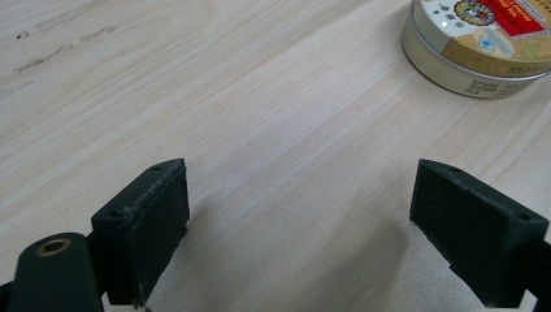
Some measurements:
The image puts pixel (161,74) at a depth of 139 mm.
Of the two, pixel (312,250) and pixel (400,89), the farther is pixel (400,89).
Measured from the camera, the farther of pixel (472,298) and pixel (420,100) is pixel (420,100).
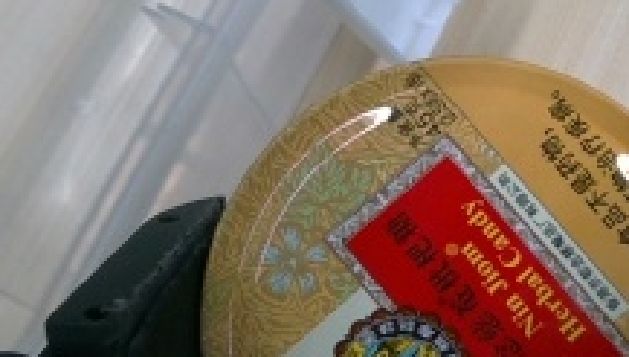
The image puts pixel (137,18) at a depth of 248 mm.
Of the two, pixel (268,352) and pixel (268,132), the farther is pixel (268,132).
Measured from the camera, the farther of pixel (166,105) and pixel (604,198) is pixel (166,105).
